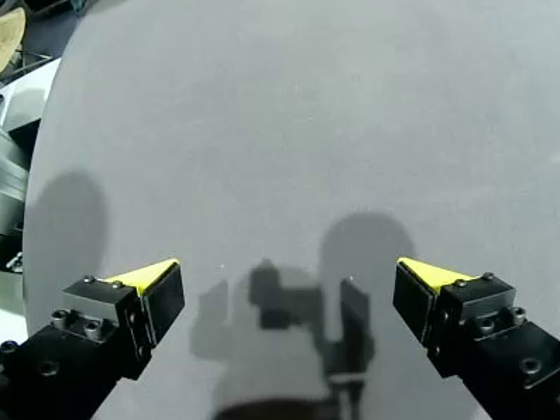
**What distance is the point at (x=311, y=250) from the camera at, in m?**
Its depth is about 0.228 m.

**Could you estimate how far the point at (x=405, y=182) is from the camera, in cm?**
I'd say 23.1 cm.

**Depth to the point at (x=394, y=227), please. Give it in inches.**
About 8.8 in.

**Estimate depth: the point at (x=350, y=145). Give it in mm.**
About 243 mm.

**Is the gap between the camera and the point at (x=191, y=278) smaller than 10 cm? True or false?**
false

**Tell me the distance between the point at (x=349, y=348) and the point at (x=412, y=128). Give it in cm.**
Roughly 19.3 cm.

